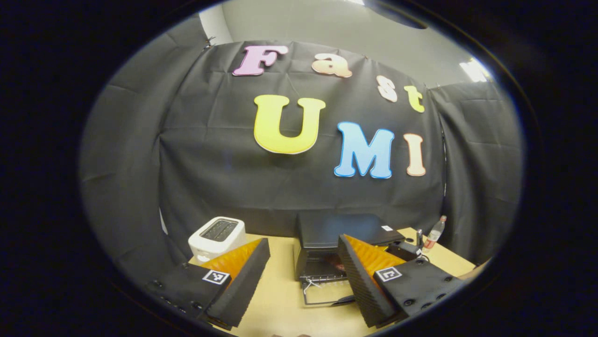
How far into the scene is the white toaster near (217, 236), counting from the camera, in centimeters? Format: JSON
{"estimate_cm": 37.4}
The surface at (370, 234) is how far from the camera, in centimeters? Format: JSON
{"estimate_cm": 40.9}
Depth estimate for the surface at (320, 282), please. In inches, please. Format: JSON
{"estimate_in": 13.7}
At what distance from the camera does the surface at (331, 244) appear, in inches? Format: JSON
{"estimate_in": 14.2}
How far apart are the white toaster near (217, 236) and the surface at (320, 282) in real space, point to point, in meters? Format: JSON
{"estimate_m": 0.366}
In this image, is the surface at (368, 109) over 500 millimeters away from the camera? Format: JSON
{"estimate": true}
